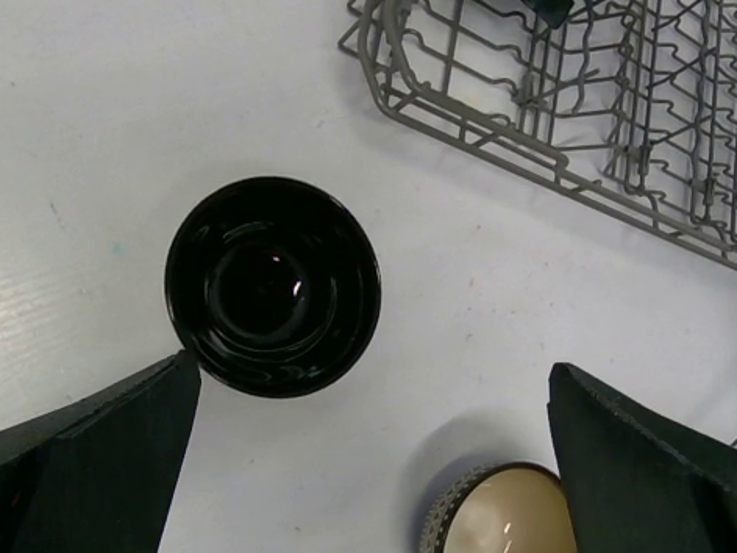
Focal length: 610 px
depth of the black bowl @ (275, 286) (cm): 35.7
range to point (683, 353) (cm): 52.6
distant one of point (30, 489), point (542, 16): point (542, 16)
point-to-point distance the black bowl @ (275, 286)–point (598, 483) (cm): 26.8
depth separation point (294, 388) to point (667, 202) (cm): 22.0
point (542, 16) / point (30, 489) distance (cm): 40.9
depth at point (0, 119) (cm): 31.9
